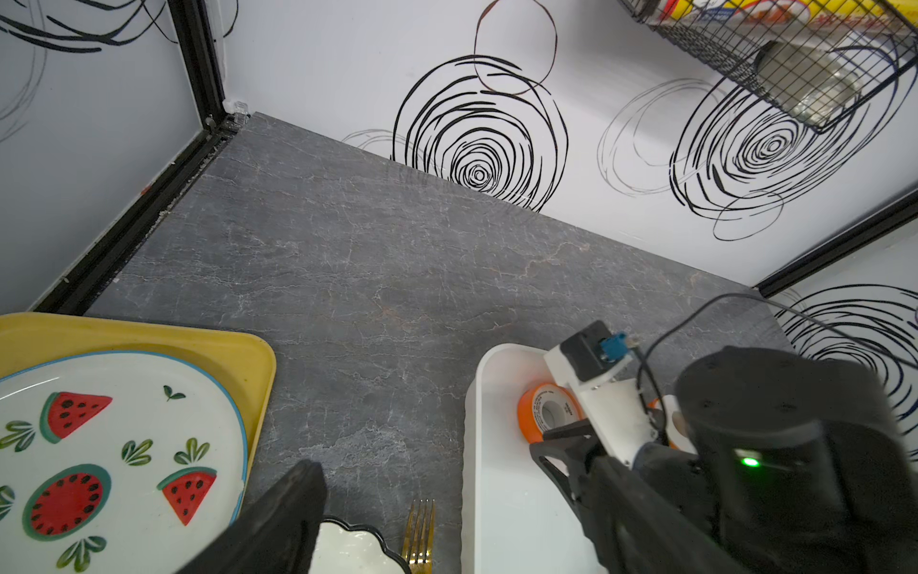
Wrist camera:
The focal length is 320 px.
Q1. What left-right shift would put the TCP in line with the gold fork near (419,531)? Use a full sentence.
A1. Centering the tool tip on the gold fork near (419,531) calls for a sideways translation of 1.3 in to the left.

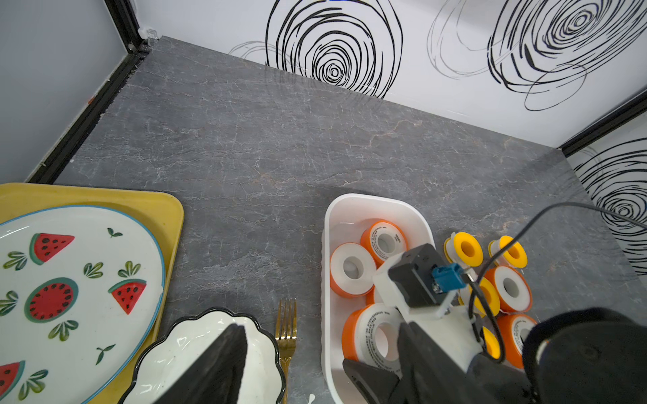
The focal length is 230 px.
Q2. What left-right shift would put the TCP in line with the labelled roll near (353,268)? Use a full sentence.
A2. Centering the tool tip on the labelled roll near (353,268) calls for a sideways translation of 1.9 in to the right.

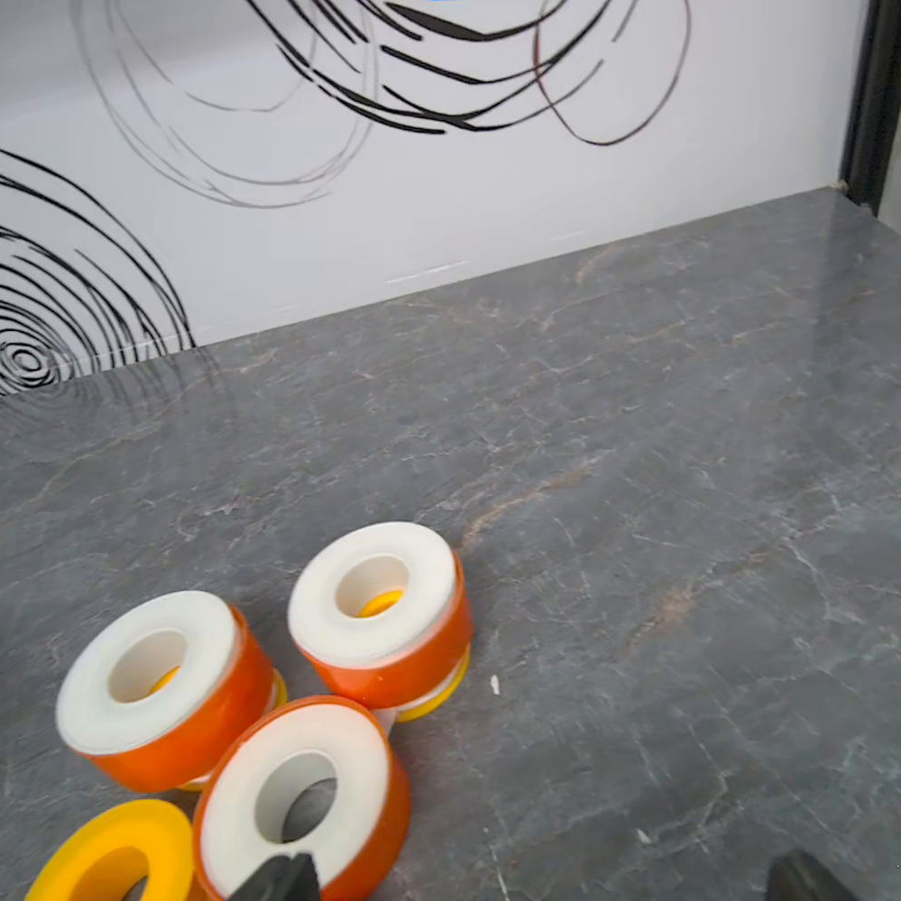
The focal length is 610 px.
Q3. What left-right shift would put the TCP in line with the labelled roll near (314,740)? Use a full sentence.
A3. Centering the tool tip on the labelled roll near (314,740) calls for a sideways translation of 3.4 in to the left.

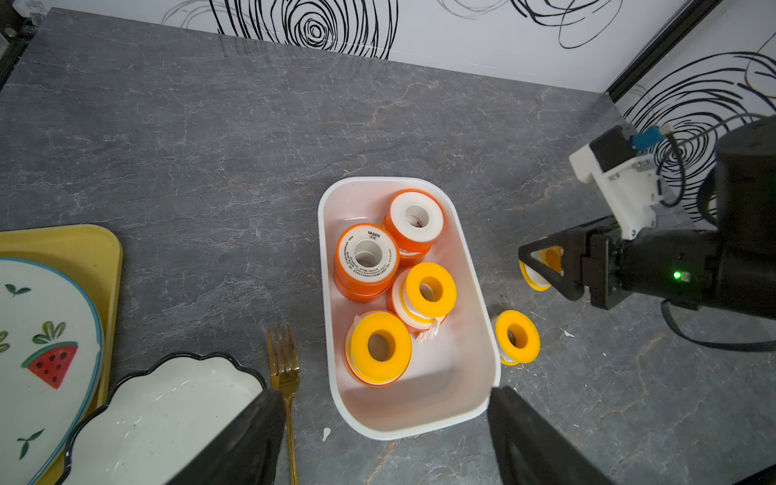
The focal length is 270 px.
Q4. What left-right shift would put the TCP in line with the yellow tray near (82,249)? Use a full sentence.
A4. Centering the tool tip on the yellow tray near (82,249) calls for a sideways translation of 12.1 in to the left.

